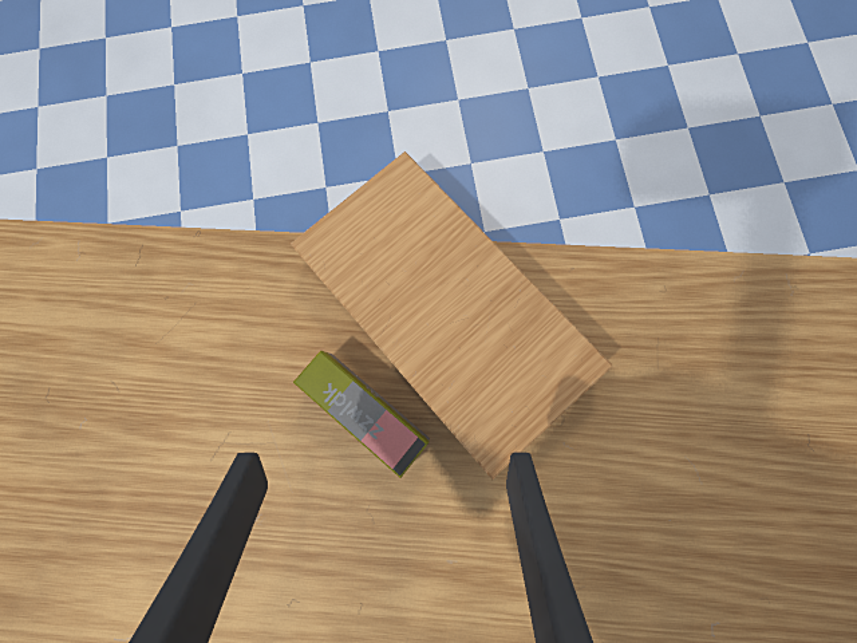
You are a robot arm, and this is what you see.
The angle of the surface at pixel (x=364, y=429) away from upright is 90 degrees.
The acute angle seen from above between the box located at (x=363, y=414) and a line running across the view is 40 degrees.
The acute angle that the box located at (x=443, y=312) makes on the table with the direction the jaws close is 49 degrees.
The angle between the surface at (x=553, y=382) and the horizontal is 0 degrees.
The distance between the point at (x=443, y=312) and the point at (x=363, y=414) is 5.2 centimetres.
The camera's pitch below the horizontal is 80 degrees.
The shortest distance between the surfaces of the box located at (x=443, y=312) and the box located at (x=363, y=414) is 1.0 centimetres.
